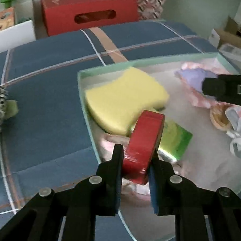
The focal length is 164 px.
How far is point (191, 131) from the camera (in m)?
0.22
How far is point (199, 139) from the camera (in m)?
0.21
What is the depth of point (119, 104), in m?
0.19
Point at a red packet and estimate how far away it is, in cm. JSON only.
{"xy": [144, 145], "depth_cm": 9.2}
